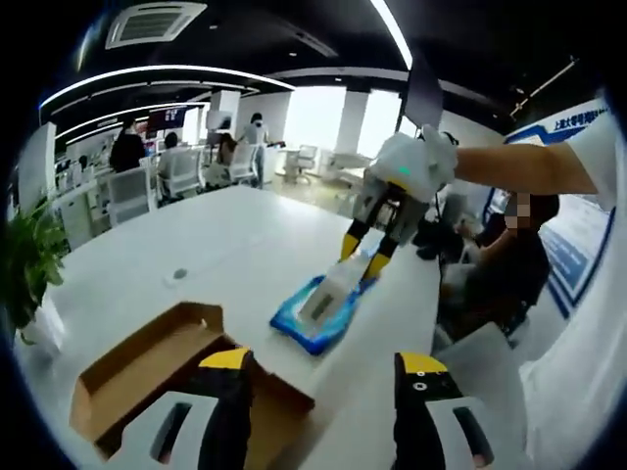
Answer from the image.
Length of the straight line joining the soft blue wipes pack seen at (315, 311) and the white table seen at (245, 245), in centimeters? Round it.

48 cm.

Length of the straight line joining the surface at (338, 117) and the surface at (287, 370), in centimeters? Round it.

516 cm.

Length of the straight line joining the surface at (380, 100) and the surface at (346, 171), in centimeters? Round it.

299 cm.

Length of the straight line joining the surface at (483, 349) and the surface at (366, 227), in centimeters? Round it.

29 cm.

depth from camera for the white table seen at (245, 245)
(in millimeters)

610 mm.

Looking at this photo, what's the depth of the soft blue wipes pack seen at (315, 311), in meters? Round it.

0.21 m.

